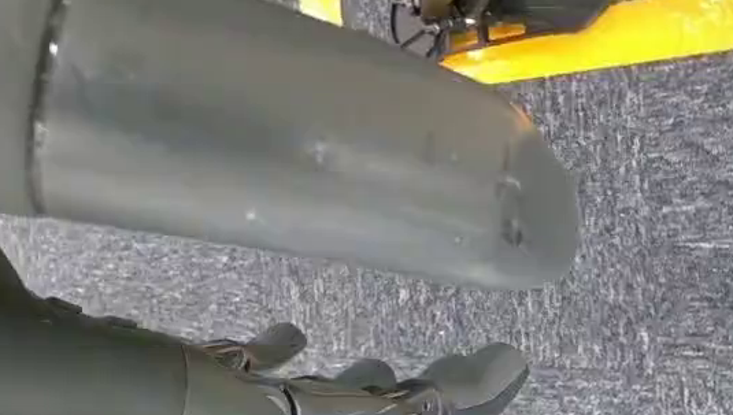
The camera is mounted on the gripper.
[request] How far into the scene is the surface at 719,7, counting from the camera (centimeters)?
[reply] 48.8
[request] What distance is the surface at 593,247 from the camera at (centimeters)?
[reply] 54.5
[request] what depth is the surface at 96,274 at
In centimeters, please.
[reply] 88.3
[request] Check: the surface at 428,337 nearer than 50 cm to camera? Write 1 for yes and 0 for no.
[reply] 0
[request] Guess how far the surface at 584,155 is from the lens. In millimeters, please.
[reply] 545
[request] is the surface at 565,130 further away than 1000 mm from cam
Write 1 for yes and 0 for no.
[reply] 0
